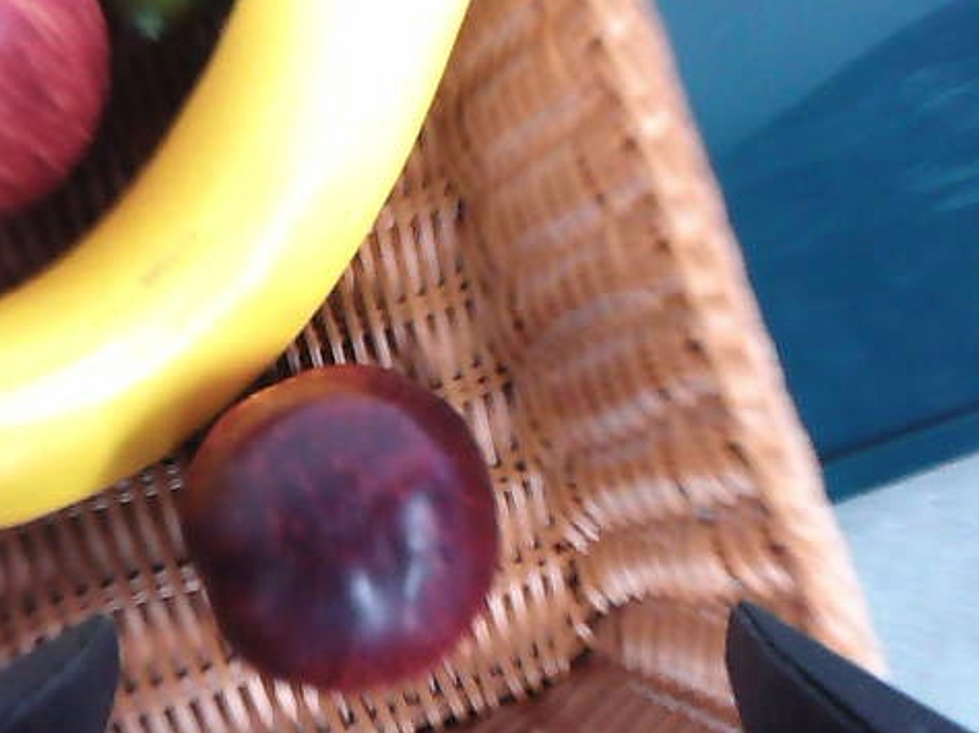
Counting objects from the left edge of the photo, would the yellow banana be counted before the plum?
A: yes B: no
A: yes

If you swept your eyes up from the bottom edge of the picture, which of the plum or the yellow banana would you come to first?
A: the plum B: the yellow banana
A: the plum

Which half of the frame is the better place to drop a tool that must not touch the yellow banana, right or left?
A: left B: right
B: right

